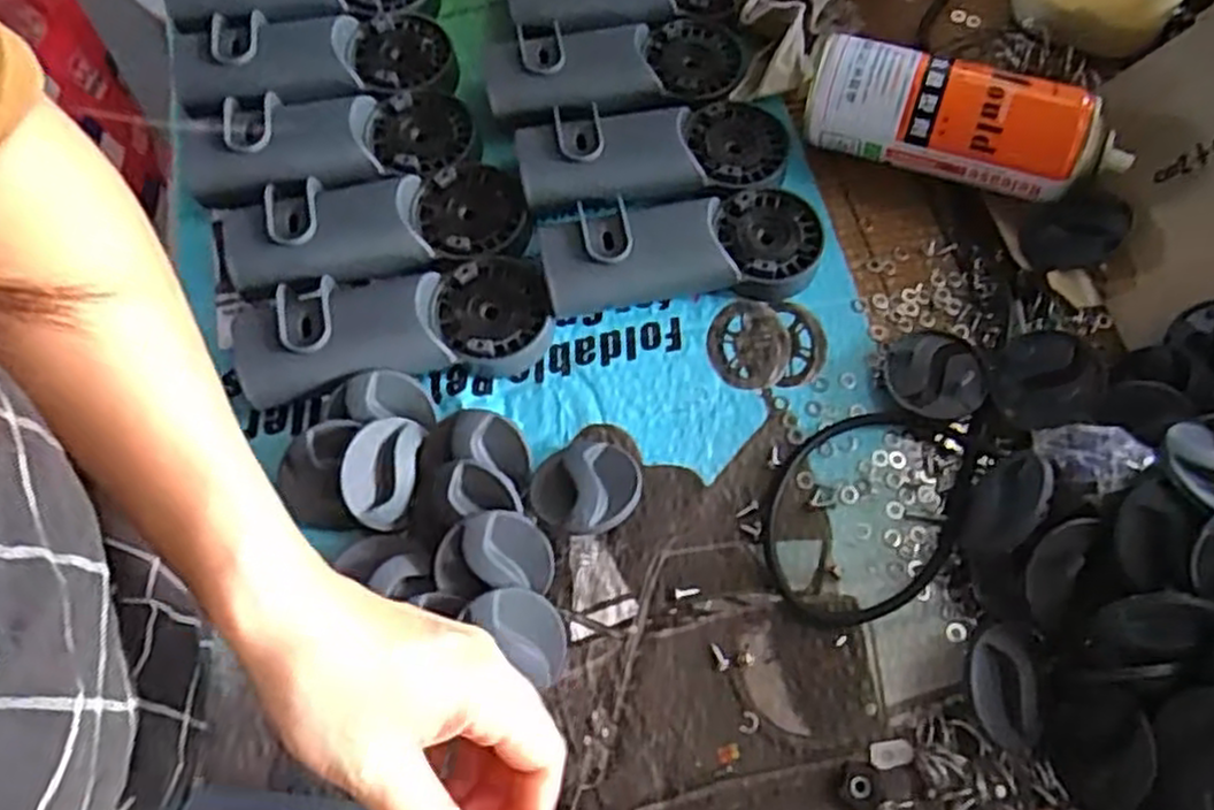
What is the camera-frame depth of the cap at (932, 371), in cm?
47.8
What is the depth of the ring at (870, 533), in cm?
44.7
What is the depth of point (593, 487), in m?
0.43
